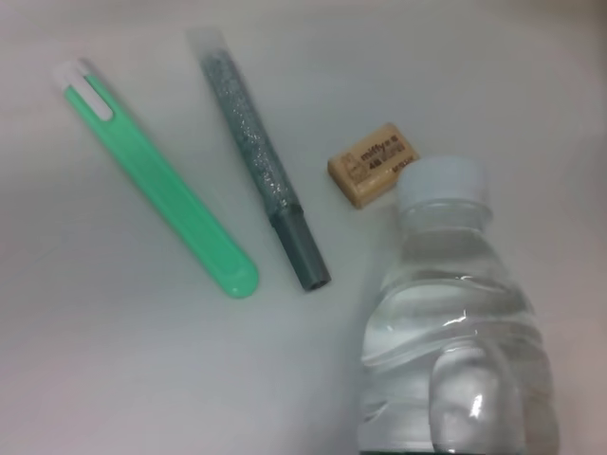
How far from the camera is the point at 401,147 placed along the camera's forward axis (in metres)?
0.231

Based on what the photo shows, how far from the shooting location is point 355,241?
0.749 ft

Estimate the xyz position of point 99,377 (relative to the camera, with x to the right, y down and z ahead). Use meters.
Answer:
(-0.076, 0.054, 0.209)

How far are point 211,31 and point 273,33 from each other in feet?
0.091

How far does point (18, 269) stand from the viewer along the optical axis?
22.2 centimetres

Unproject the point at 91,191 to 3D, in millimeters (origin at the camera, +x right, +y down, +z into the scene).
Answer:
(-88, -15, 233)

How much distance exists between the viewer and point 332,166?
0.750ft

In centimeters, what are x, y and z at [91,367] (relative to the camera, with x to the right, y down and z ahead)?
(-7.9, 5.0, 21.0)

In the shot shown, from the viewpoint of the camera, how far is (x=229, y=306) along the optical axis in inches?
8.60

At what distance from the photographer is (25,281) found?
0.220 meters

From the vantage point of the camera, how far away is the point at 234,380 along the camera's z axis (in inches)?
8.25

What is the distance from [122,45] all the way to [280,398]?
16.7 cm

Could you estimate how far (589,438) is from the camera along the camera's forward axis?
0.205 meters

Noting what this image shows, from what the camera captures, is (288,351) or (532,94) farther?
(532,94)

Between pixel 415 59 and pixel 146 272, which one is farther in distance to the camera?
pixel 415 59

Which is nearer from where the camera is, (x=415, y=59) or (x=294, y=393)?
(x=294, y=393)

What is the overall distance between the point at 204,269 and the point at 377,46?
0.127 m

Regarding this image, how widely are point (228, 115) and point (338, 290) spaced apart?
0.277ft

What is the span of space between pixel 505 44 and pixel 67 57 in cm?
19.5

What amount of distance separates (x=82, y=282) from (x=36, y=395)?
0.141 feet

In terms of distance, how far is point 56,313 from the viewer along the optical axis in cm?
21.6
